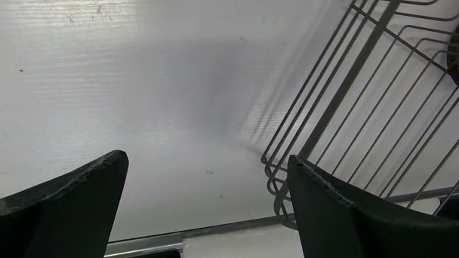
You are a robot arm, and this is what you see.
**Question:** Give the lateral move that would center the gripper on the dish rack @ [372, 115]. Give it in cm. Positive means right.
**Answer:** +20.4

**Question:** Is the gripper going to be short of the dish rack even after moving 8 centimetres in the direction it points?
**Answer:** Yes

